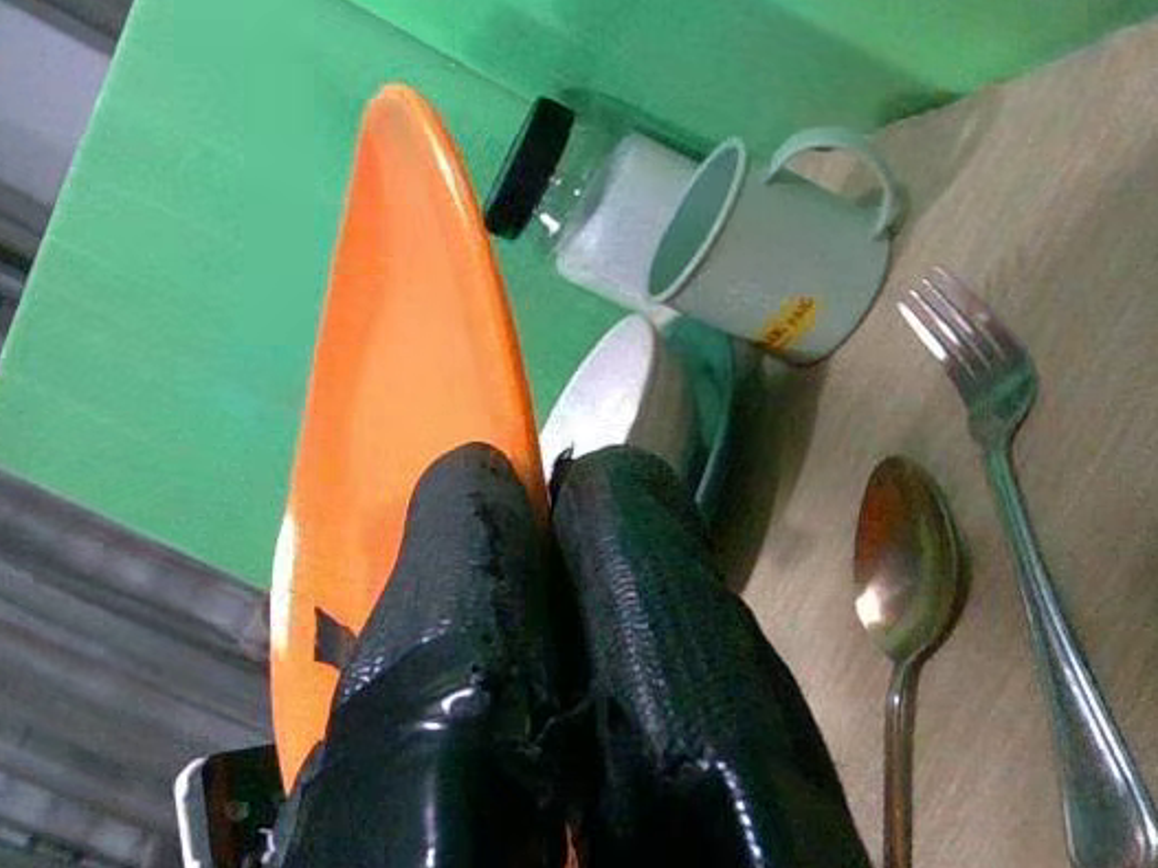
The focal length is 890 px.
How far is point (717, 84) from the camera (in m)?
0.459
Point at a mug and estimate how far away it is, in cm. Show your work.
Position in the image: (765, 258)
Edge pixels: (738, 336), (829, 128)
Size in pixels = sqrt((829 - 738)^2 + (336 - 128)^2) = 227 px
Real size: about 9.6 cm
Depth = focal length * real size / size in pixels = 890 * 9.6 / 227 = 37.6 cm
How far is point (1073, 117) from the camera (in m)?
0.290
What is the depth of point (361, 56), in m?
0.633
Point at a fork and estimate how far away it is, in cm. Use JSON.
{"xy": [1110, 820], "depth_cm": 17.6}
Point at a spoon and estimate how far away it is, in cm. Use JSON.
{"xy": [906, 546], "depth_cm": 26.3}
